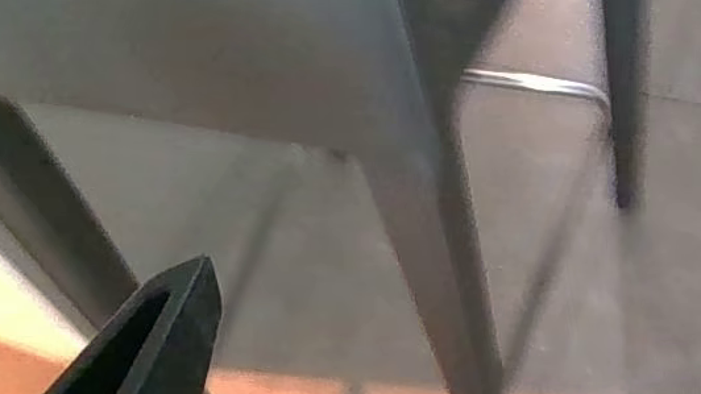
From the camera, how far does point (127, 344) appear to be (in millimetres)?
107

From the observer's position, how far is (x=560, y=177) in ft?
3.49

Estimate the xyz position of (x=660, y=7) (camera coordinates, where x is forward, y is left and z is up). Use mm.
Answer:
(1233, -457, 279)

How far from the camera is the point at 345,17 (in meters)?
0.34

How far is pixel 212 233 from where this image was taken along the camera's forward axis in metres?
1.15

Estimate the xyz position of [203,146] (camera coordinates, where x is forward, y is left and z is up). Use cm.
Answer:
(115.0, 18.2, 6.0)

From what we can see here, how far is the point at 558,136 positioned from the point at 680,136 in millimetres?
158

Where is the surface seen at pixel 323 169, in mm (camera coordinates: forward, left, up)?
(1173, 31, 34)

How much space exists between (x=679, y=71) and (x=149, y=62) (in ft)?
3.00

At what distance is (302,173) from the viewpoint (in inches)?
46.26

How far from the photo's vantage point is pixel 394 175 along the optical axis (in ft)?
1.34

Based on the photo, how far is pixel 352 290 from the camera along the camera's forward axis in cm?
102.8

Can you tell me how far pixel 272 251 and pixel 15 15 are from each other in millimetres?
704

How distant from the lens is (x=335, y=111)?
37.9 centimetres

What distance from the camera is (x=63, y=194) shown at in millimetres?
696
